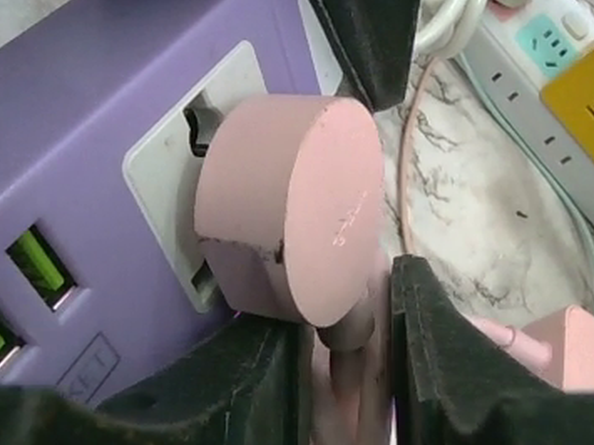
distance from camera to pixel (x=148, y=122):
0.093m.
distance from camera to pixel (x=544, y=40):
0.322m.
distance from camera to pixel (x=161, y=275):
0.102m.
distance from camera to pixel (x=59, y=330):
0.089m.
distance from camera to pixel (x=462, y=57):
0.321m.
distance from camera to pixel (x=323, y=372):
0.129m.
